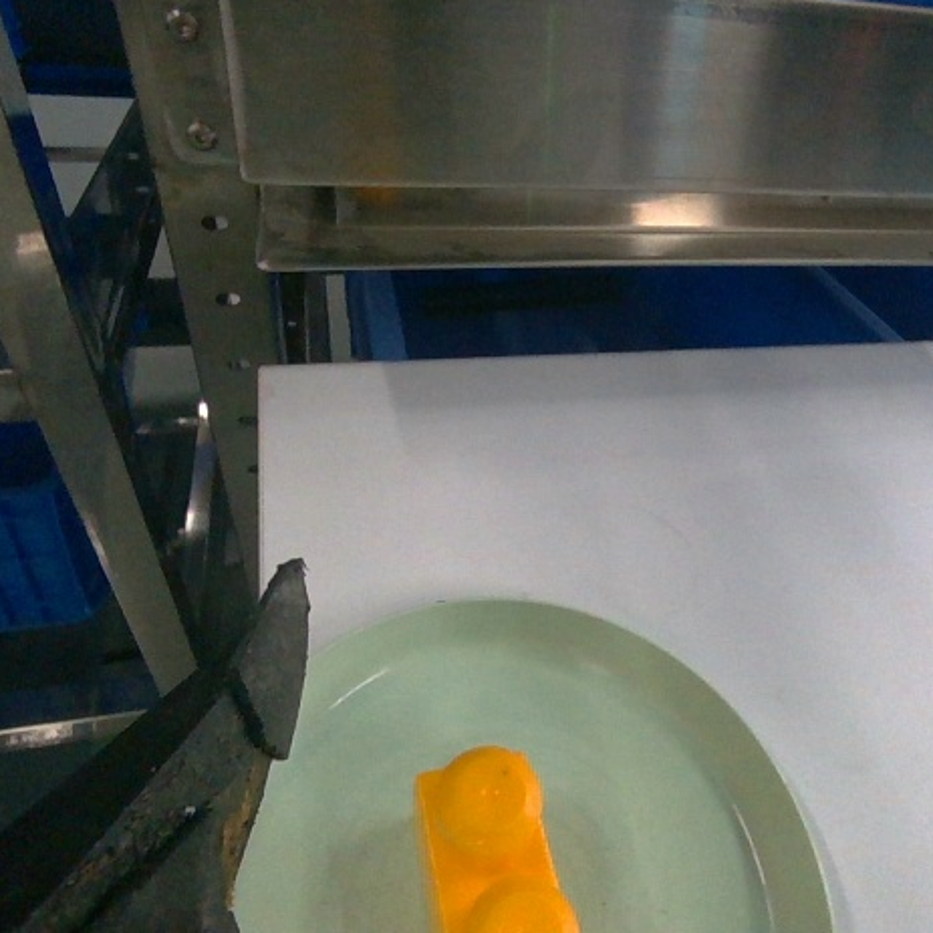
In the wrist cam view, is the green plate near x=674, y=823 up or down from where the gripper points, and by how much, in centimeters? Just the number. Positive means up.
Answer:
-15.7
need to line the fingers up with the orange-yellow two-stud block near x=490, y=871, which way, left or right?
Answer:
left
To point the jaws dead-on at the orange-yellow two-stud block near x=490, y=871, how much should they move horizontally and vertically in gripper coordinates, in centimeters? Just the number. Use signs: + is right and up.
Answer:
(-2.6, -10.9)
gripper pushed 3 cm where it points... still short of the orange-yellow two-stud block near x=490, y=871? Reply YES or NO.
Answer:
YES
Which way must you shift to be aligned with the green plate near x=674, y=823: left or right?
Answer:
right
